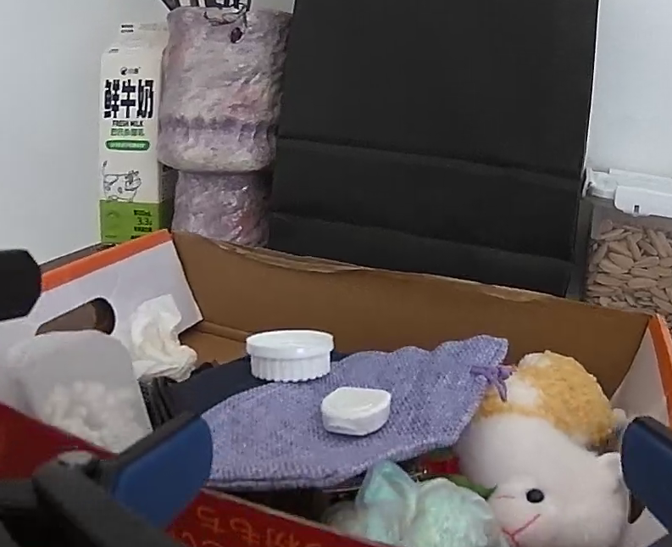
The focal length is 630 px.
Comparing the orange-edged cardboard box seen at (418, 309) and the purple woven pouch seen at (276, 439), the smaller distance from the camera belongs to the purple woven pouch.
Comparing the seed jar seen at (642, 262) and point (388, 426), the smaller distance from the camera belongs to point (388, 426).
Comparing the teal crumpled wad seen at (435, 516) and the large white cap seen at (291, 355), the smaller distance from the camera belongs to the teal crumpled wad.
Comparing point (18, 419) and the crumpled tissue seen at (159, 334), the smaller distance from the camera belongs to point (18, 419).
